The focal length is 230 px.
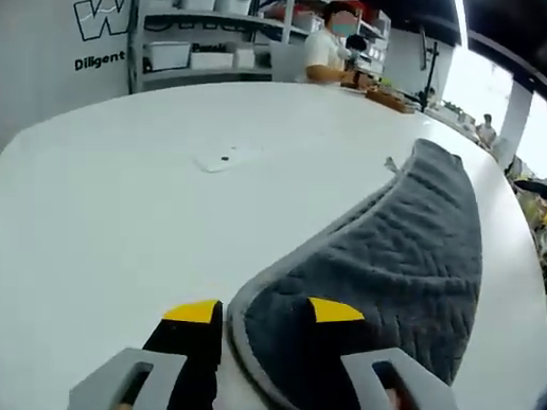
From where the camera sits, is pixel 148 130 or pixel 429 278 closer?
pixel 429 278

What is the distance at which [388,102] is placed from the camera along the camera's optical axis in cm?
105.1

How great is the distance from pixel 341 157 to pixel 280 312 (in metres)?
0.277

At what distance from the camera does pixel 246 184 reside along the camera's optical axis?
23.9 centimetres

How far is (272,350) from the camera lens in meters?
0.105

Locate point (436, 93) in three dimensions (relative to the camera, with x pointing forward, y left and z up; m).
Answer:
(3.915, -4.059, 2.678)

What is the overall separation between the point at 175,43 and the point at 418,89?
17.007ft

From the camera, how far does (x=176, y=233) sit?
0.560 feet

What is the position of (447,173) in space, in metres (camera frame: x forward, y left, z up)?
(0.374, -0.380, 0.066)

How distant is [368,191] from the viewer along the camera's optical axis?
0.270 metres

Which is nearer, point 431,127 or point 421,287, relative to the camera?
point 421,287

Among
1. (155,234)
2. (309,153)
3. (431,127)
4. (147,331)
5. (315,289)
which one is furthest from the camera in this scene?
(431,127)

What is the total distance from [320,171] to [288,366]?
0.779 feet

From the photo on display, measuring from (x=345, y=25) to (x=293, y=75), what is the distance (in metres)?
0.577

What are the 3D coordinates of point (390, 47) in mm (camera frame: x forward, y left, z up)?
(3912, -2950, 3814)

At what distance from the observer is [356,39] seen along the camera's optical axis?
1680mm

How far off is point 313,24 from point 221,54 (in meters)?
1.288

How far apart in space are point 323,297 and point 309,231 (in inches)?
2.82

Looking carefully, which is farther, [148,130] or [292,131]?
[292,131]

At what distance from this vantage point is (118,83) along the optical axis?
1613mm

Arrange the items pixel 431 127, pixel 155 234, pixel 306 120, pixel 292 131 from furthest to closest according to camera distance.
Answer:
1. pixel 431 127
2. pixel 306 120
3. pixel 292 131
4. pixel 155 234

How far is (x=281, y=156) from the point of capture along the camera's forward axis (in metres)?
0.307

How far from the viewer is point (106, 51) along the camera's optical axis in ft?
4.341
